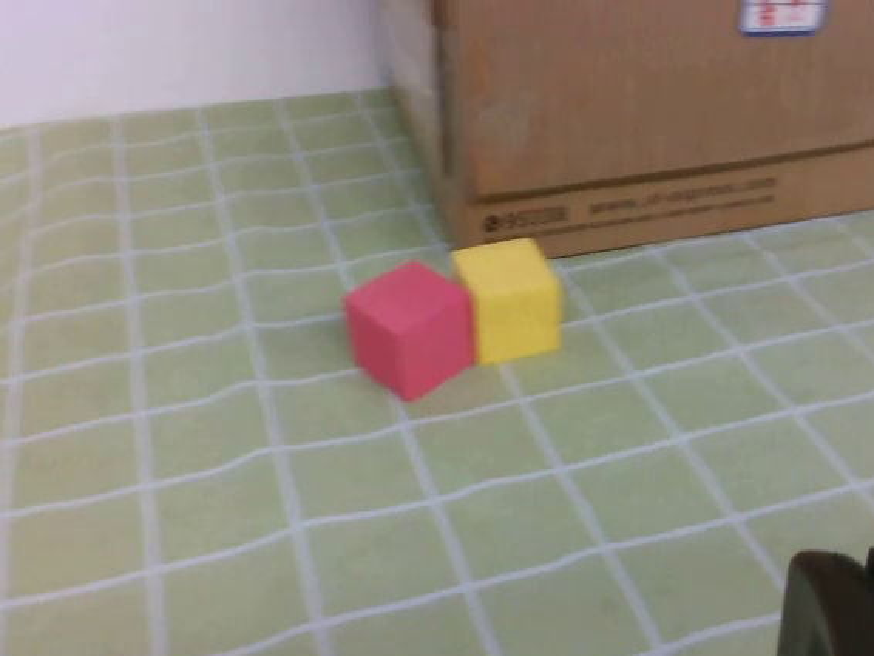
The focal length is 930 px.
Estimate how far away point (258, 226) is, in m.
0.485
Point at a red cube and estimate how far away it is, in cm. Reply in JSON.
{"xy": [409, 320], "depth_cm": 35.8}
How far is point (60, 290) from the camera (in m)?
0.442
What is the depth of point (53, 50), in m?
0.557
